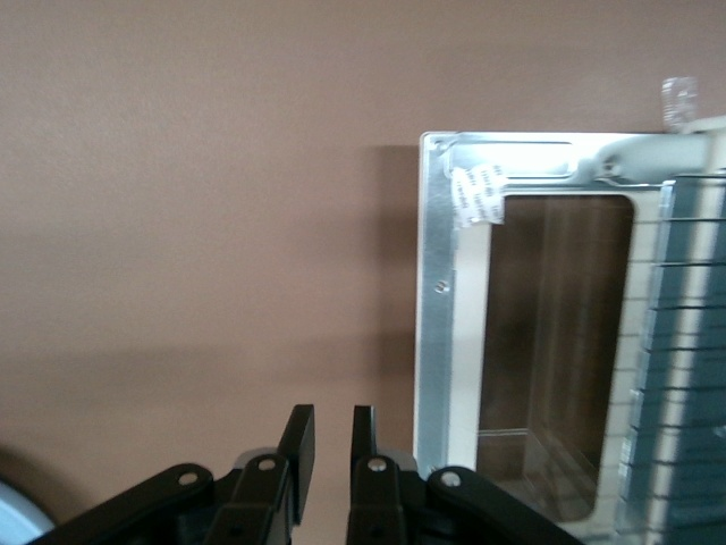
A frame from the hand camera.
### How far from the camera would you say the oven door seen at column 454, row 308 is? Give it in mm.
The camera is 254 millimeters from the oven door seen at column 454, row 308.

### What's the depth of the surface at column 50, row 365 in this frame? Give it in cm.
The depth is 27.0 centimeters.

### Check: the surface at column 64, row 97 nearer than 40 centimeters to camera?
Yep.

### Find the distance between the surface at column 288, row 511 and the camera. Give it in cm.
About 11.1 centimeters from the camera.

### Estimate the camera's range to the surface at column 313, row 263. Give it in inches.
About 10.9 inches.

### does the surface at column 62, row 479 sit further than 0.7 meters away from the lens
Nope.

